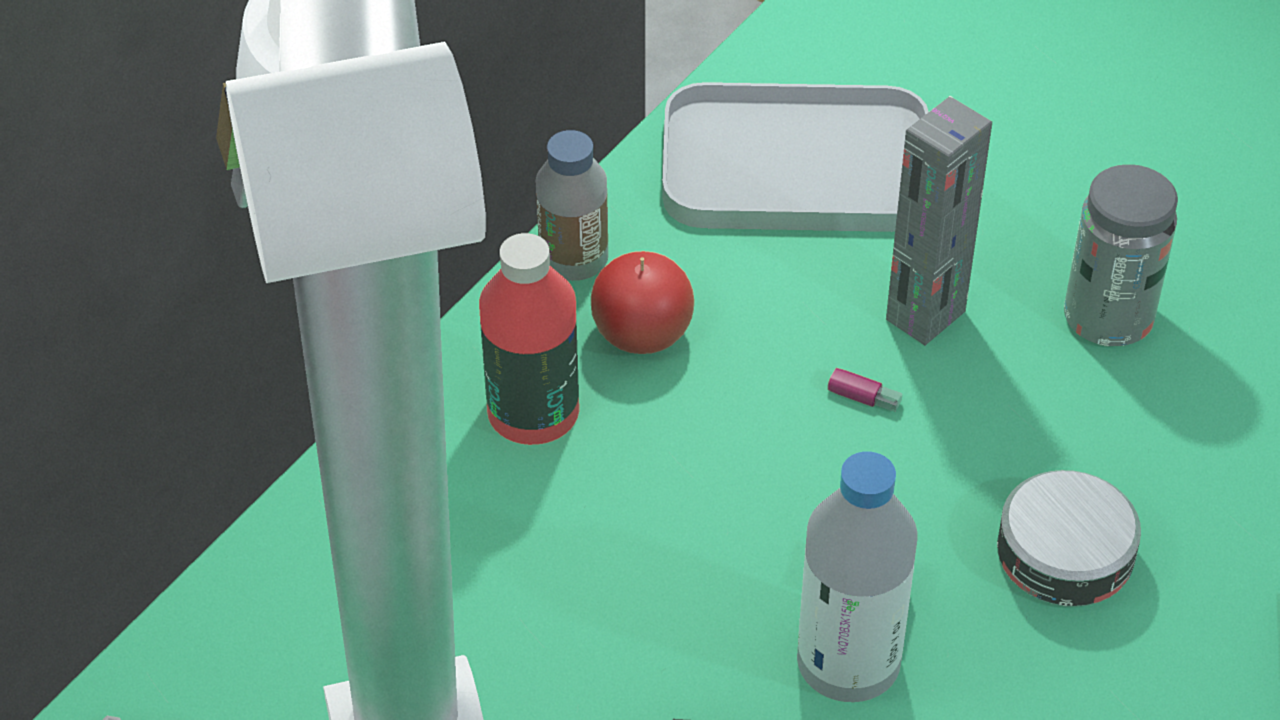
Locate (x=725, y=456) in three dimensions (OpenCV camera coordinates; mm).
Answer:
(55, 62, 1590)

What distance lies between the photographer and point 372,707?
4.022ft

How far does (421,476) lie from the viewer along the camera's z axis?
102.3cm

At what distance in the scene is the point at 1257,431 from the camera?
1.602 meters

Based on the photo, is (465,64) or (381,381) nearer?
(381,381)

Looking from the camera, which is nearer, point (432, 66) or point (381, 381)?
point (432, 66)

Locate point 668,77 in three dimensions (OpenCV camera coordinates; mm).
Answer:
(36, -353, 3083)

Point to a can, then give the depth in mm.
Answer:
(1068, 538), 1502 mm

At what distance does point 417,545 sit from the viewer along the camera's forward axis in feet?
3.514

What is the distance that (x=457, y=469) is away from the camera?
1584 mm

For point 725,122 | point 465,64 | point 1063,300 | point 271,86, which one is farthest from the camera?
point 465,64

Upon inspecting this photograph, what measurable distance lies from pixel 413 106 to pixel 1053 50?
109.2 cm

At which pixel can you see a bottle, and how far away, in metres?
(529, 345), 1.524 metres

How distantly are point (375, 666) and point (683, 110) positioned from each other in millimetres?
722

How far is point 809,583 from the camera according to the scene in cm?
140.8

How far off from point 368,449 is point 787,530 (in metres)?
0.602

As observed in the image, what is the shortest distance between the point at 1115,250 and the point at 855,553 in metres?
0.331

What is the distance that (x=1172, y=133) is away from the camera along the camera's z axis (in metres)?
1.786

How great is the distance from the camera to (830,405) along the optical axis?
5.309 ft
